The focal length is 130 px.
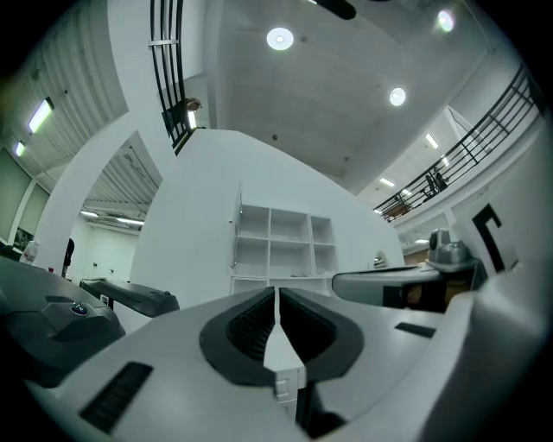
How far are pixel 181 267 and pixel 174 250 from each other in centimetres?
19.5

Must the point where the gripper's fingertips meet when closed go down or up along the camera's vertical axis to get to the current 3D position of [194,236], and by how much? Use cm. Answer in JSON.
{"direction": "down", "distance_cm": 9.4}

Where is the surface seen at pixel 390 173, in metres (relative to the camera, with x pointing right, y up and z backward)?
(4.849, 2.113, -4.269)

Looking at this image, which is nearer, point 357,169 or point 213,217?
point 213,217

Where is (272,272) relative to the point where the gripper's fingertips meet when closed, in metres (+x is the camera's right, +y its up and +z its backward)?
(-0.036, -0.445, -1.152)

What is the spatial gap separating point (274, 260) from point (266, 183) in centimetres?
104.4

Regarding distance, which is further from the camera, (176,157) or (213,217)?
(176,157)

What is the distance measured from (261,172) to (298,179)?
58.9 cm

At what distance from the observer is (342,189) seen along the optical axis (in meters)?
2.188

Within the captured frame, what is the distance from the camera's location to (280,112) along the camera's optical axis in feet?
12.330

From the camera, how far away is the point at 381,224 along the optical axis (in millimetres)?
2115

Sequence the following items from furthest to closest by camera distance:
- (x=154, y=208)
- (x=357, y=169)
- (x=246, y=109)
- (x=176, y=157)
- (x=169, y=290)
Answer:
(x=357, y=169) > (x=246, y=109) > (x=176, y=157) > (x=154, y=208) > (x=169, y=290)

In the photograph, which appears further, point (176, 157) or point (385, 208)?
point (385, 208)

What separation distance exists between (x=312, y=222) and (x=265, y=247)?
0.618m

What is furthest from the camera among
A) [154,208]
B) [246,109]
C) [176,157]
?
[246,109]

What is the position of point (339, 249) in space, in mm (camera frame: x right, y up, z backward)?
(832, -355, -1588)

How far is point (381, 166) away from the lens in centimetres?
419.8

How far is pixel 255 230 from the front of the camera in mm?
1395

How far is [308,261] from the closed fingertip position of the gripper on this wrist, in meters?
1.177

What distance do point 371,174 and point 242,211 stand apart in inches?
233.74

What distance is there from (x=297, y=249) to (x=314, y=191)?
1005 millimetres

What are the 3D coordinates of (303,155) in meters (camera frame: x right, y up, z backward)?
(1.255, 2.985, -5.346)

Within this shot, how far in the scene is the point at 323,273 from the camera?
4.391ft

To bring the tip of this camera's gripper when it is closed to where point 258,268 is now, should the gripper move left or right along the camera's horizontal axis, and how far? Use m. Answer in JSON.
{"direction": "left", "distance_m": 0.171}

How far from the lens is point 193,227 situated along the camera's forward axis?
126.7 cm

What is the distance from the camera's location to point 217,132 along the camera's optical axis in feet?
6.890

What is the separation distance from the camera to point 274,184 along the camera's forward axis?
5.872 feet
